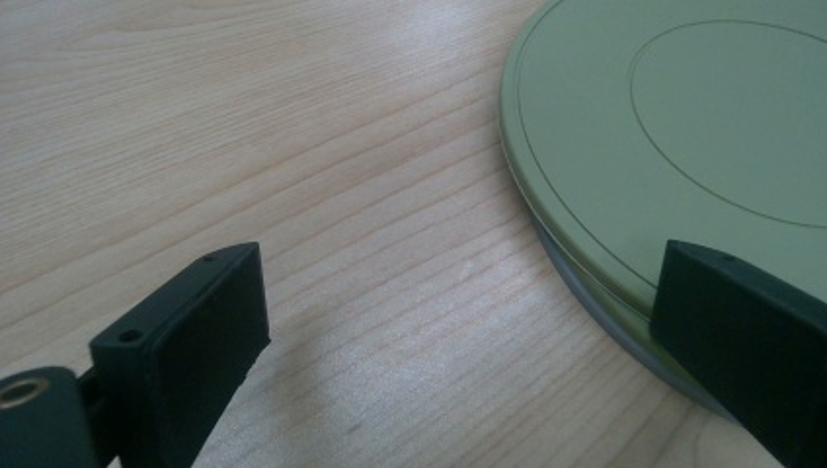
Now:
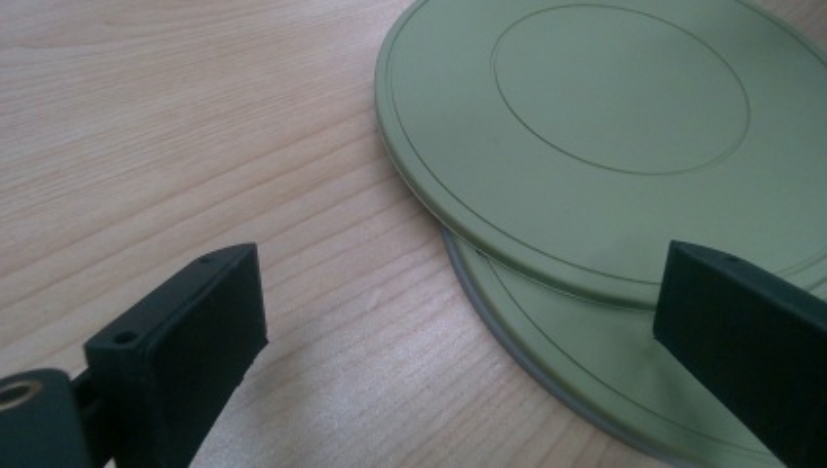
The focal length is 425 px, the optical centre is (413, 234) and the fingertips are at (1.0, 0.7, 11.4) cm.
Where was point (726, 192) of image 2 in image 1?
out of view
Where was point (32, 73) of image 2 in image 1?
[128, 54]
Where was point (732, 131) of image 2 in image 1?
out of view
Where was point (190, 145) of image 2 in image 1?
[278, 121]
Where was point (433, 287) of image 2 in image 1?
[523, 261]
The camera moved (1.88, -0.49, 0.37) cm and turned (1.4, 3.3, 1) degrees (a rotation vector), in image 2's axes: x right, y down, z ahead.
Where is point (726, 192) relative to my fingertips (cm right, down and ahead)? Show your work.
In image 1: out of view, so can't triangulate
Depth ≈ 11.9 cm
Right of the camera = (x - centre x) * depth / focal length = (726 - 413) * 11.9 / 425 = 8.8 cm
Down from the camera = (y - centre y) * depth / focal length = (192 - 234) * 11.9 / 425 = -1.2 cm
From the fingertips = (right, down, depth) - fingertips = (8.8, -1.2, 11.9) - (1.0, 0.7, 11.4) = (7.8, -1.9, 0.5) cm
Between the fingers? no
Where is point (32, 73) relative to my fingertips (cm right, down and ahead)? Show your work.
In image 1: (128, 54)
Lens distortion: small
Without the rotation = (128, 54) rotated by (-1.4, -3.3, -1) degrees = (91, 64)
Parallax in x = 91 - 32 = 59 px
Pixels from centre = 91 - 413 = -322 px
Depth = (focal length * move right - pixels from centre * move ahead) / parallax = (425 * 1.88 - (-322) * 0.37) / 59 = (799 - (-119.14)) / 59 = 918.14 / 59 = 15.6 cm
Right of the camera = (x - centre x) * depth / focal length = (32 - 413) * 15.6 / 425 = -14.0 cm
Down from the camera = (y - centre y) * depth / focal length = (73 - 234) * 15.6 / 425 = -5.9 cm
From the fingertips = (right, down, depth) - fingertips = (-14.0, -5.9, 15.6) - (1.0, 0.7, 11.4) = (-15.0, -6.6, 4.2) cm
Between the fingers? no
